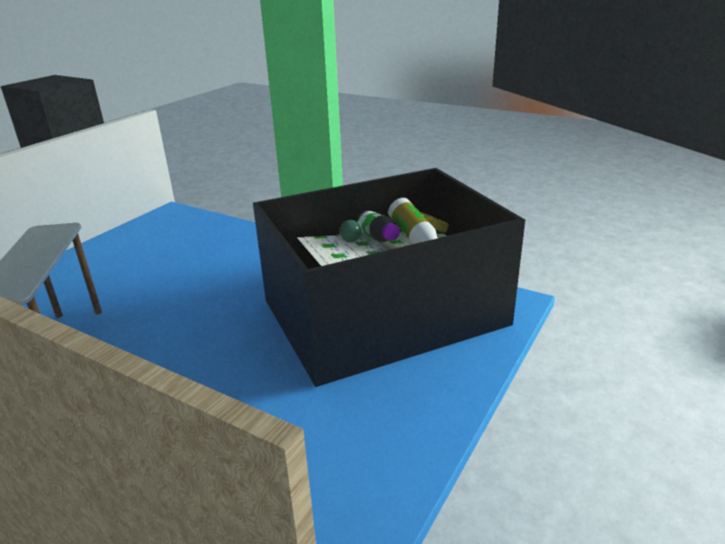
the bottle at (410,221) distance from viewpoint: 1.048 metres
depth of the ball at (350,231): 1.080 metres
pixel (342,352) camera distance: 0.955 metres
lens-to-pixel (307,228) distance: 1.161 metres
